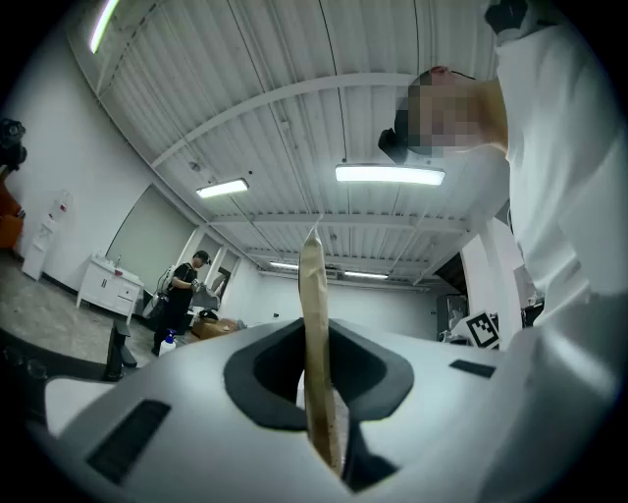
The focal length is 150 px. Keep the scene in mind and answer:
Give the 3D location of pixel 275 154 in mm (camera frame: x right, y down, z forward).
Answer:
(-500, -1229, 1700)

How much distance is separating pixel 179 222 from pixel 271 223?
229.9 cm

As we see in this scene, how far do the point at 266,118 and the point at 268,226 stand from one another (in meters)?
2.295

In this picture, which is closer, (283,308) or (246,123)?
(246,123)

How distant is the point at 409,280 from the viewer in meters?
4.430

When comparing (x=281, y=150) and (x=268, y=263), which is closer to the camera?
(x=281, y=150)

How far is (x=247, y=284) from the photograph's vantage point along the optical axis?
15.969 feet

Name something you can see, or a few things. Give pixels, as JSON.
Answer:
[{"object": "thin tan card-like strip", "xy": [312, 294]}]

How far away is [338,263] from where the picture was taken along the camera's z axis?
3.961m

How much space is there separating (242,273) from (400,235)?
184.17 inches

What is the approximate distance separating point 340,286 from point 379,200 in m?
3.530

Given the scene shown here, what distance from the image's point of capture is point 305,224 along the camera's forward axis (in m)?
2.640

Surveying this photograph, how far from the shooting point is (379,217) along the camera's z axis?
230.7 centimetres

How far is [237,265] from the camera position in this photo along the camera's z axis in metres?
4.519

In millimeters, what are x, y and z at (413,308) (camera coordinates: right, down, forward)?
(3356, 2009, 4247)

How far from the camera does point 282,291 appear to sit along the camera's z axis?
5168 mm

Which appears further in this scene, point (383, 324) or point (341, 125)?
point (383, 324)

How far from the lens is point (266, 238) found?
12.559 ft
